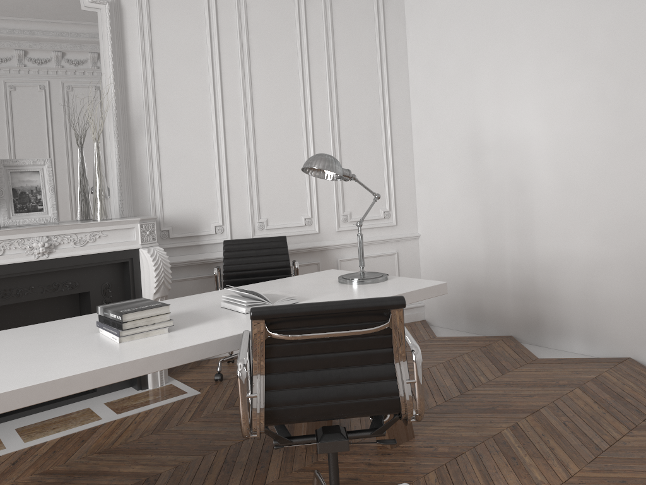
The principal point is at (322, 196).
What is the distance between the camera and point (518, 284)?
436 centimetres

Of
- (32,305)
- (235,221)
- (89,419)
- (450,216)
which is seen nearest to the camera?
(89,419)

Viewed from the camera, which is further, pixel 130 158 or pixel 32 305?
pixel 130 158

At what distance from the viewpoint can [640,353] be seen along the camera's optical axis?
3693 millimetres

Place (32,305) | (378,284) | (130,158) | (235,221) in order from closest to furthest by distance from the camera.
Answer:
(378,284), (32,305), (130,158), (235,221)

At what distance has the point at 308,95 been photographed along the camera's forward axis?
468 cm

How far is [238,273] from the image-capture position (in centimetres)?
410

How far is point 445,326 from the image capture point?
494 centimetres

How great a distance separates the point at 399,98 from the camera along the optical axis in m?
5.05

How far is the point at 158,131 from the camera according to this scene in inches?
165

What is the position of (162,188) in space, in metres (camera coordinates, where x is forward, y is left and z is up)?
(4.20, 1.21, 0.07)

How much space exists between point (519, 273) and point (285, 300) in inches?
98.7

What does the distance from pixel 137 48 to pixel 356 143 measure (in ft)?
6.33

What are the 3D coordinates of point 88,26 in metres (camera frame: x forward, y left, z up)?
(3.91, 1.64, 1.19)

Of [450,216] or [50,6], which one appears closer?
[50,6]

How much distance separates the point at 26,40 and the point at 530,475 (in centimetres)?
381

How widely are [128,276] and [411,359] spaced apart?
2044mm

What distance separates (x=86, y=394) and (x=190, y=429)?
97 centimetres

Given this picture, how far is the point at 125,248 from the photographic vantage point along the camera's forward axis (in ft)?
11.9

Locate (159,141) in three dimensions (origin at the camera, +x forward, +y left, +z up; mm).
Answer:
(4199, 1228, 417)

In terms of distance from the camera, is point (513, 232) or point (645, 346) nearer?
point (645, 346)

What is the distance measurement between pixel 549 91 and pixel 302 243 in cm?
224

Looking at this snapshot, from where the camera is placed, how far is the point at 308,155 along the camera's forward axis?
184 inches
